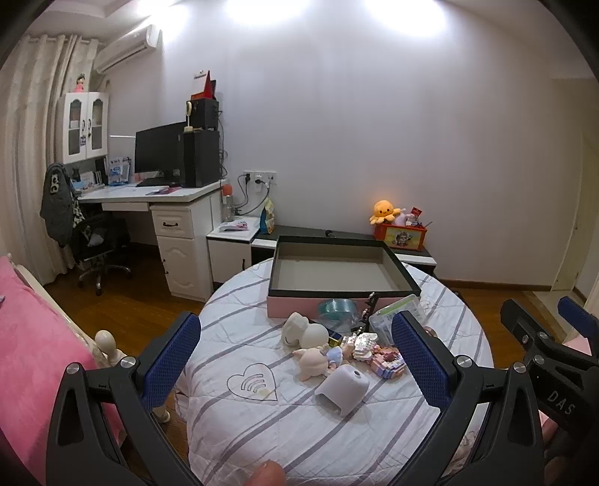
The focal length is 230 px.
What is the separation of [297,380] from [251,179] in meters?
1.50

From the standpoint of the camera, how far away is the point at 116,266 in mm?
1545

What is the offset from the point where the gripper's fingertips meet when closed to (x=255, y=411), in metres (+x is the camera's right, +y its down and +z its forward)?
(-0.047, 0.166, 0.094)

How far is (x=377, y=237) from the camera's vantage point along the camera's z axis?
1499 mm

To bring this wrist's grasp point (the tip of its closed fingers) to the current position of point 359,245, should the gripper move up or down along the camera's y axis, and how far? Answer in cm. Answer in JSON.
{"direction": "up", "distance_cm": 3.7}

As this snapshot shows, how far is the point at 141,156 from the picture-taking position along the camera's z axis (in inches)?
57.41

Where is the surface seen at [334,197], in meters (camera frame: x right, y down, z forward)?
(0.287, -0.335, 1.574)

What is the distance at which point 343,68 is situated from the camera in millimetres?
1194

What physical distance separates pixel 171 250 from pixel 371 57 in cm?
187.0

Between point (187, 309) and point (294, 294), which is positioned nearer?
point (294, 294)

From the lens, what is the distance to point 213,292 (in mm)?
1566

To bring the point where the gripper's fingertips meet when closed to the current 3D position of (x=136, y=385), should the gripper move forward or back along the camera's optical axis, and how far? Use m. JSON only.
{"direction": "back", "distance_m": 0.075}

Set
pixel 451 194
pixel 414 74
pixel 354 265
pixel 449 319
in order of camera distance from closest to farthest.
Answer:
pixel 449 319
pixel 354 265
pixel 414 74
pixel 451 194

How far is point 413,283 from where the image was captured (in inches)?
15.91

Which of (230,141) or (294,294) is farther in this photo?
(230,141)

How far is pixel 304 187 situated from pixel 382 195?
554mm

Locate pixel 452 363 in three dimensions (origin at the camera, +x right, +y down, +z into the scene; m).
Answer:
(0.060, 0.044, 0.063)

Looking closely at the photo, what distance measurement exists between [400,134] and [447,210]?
678mm

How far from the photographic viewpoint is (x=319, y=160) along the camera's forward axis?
1484 mm

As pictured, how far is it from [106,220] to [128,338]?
3.194 feet

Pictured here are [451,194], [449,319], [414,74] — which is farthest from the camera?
[451,194]

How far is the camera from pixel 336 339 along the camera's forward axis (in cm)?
33.3

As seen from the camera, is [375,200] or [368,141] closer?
[368,141]

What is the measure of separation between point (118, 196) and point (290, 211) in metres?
1.27

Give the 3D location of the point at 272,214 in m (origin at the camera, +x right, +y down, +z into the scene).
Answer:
(-0.143, -0.212, 1.561)

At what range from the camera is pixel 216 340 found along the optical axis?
328mm

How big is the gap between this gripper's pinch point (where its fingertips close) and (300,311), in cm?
26.7
